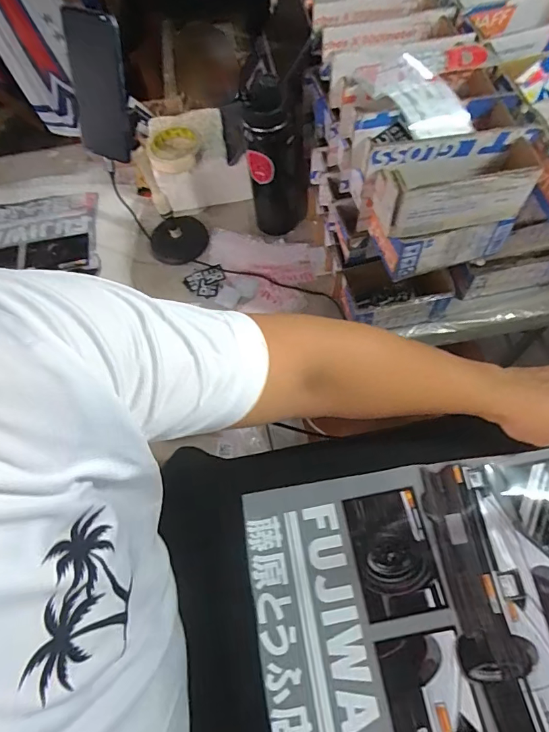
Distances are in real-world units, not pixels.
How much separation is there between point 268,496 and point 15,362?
0.362 m

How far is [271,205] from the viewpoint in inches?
33.33

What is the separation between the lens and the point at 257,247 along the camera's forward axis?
0.829 m

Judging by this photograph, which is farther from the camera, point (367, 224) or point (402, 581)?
point (367, 224)

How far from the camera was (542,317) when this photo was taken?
72.5cm

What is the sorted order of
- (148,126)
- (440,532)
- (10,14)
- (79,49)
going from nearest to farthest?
(440,532) → (79,49) → (148,126) → (10,14)

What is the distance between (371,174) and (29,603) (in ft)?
1.554

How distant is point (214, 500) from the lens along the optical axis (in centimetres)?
52.0

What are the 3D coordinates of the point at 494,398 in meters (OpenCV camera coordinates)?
(0.214, 0.030, 0.425)

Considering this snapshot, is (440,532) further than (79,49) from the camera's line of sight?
No

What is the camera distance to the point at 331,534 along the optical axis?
48.0 cm

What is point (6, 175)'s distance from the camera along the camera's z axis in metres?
1.003

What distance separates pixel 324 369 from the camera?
34.1cm

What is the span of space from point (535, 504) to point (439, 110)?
45.0cm

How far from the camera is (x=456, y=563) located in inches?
18.00

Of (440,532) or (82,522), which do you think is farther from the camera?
(440,532)

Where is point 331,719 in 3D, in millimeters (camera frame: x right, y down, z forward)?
(52, 317, 417)

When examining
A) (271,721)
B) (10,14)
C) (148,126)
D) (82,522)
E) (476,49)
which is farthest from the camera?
(10,14)

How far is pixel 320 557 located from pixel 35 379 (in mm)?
371

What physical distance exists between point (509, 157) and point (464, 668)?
528 mm

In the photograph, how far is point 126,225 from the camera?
0.875 m

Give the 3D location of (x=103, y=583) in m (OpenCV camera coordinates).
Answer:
(-0.089, 0.114, 0.242)

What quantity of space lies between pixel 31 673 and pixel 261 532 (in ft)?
0.996
